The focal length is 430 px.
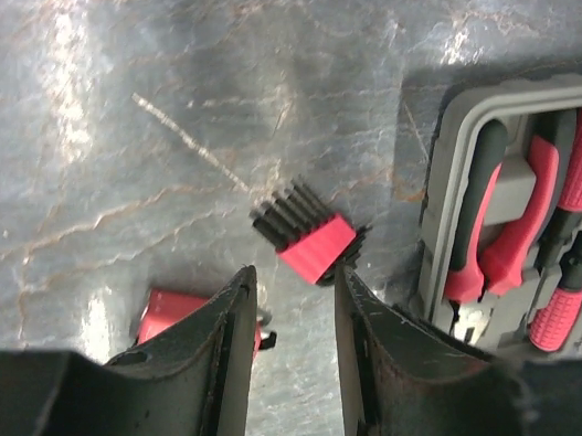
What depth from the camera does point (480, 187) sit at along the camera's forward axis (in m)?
0.189

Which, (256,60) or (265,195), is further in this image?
(265,195)

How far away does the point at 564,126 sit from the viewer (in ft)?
0.615

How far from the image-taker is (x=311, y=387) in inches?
11.19

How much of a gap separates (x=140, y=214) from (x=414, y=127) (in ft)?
0.417

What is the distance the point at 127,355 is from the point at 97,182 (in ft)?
0.383

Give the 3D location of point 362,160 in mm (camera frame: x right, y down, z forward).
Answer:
(33, -26, 198)

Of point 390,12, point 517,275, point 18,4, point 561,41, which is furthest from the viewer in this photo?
point 517,275

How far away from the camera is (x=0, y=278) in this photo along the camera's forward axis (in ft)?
0.614

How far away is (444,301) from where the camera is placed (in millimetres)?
236

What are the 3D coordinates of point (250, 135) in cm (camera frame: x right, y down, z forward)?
(-1.7, -3.4, 17.9)

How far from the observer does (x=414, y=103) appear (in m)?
0.189

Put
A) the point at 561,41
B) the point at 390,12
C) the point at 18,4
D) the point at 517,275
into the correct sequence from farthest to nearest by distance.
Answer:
the point at 517,275
the point at 561,41
the point at 390,12
the point at 18,4

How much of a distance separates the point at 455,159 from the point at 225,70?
100mm

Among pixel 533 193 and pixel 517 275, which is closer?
pixel 533 193

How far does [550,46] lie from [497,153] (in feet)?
0.186

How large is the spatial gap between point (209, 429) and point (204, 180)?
0.418ft

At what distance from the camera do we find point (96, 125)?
16.2 cm

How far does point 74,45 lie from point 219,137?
59 millimetres

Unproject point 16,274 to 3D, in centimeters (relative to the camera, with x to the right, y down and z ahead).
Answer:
(-11.9, 2.4, 18.8)

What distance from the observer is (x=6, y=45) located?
0.466 feet

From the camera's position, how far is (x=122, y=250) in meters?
0.194

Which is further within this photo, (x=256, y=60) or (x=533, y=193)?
(x=533, y=193)
